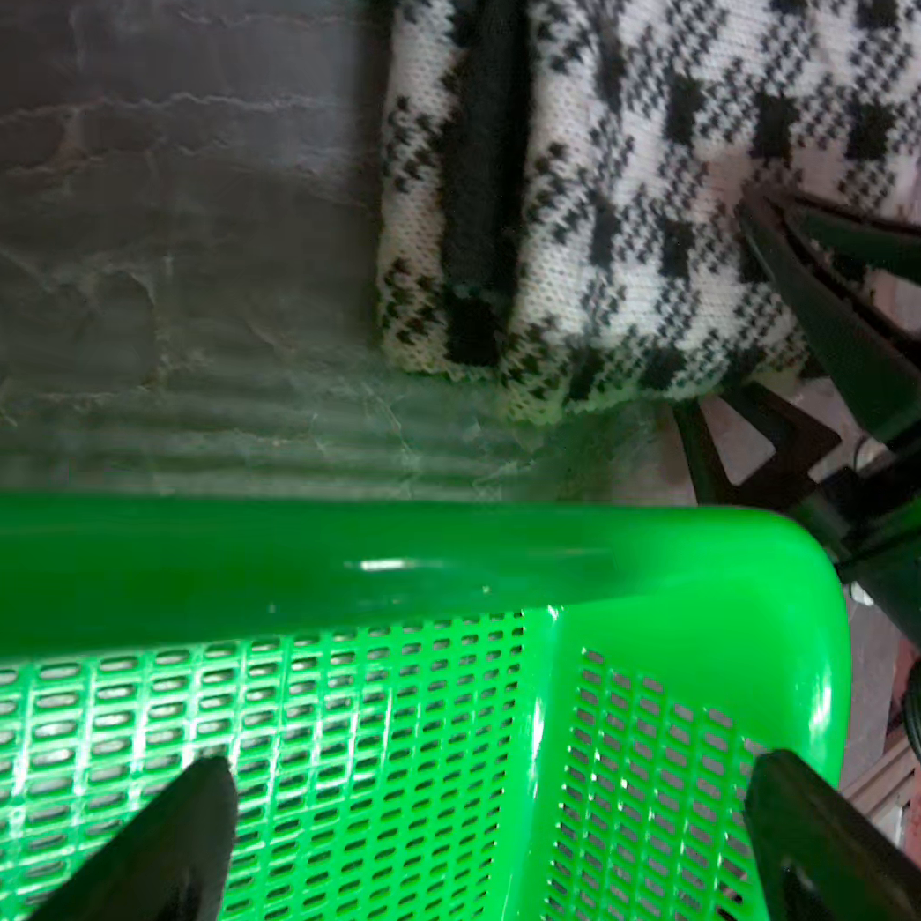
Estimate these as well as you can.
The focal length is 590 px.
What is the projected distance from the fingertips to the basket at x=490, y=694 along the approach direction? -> 3.4 in.
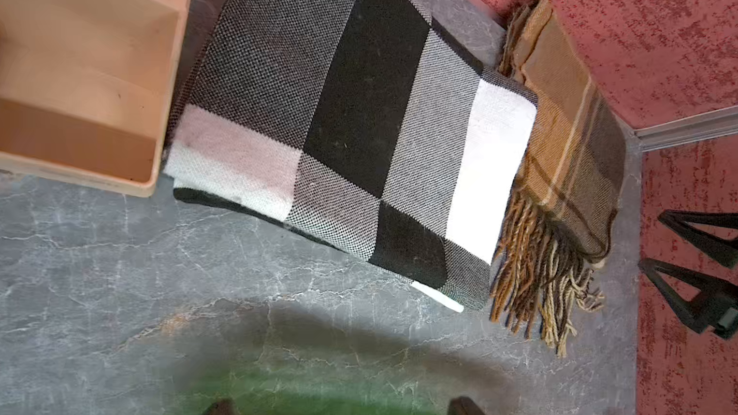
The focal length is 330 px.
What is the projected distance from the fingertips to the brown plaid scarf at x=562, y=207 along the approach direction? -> 11.9 in.
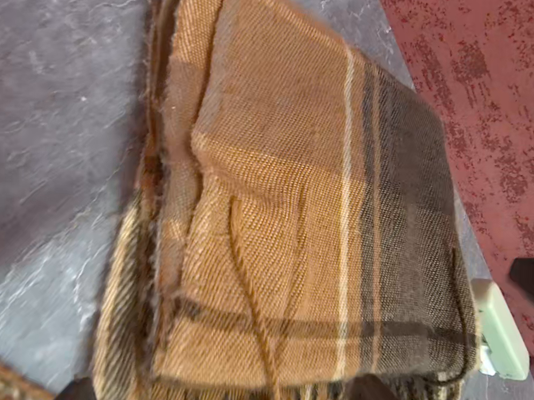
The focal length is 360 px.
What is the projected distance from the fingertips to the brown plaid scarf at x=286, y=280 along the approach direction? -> 3.6 in.
